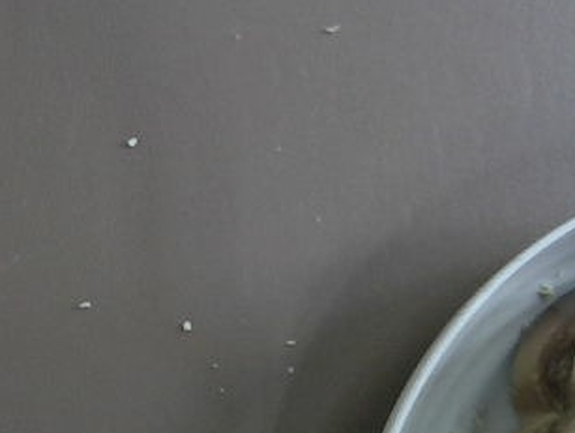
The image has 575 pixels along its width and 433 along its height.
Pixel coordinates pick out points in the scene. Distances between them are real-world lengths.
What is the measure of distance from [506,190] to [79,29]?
11.1cm

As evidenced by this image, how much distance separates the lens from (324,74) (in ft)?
0.698

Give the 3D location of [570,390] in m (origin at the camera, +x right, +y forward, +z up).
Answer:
(0.063, 0.195, -0.039)

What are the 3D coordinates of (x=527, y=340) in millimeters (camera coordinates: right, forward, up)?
(57, 207, -29)

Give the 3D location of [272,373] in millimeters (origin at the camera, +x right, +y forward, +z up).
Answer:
(-4, 204, -37)

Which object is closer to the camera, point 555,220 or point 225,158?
point 225,158

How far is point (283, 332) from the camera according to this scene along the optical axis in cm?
20.5

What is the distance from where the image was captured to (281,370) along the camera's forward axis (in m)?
0.204

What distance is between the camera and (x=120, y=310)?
196 mm

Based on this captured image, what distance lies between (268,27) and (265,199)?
4.1cm

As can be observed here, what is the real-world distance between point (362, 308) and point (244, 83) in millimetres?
61

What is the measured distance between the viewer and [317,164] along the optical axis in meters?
0.211

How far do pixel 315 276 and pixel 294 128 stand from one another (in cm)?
3.6

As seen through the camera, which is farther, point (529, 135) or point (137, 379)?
point (529, 135)

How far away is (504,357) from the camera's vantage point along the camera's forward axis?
21.1cm

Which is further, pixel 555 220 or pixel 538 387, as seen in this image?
pixel 555 220

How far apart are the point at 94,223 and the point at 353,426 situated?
7.8cm

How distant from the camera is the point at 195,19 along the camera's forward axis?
20.5 centimetres

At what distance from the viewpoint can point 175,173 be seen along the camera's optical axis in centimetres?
20.2

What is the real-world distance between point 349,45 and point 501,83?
0.041 m

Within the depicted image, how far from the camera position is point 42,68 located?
19.6cm
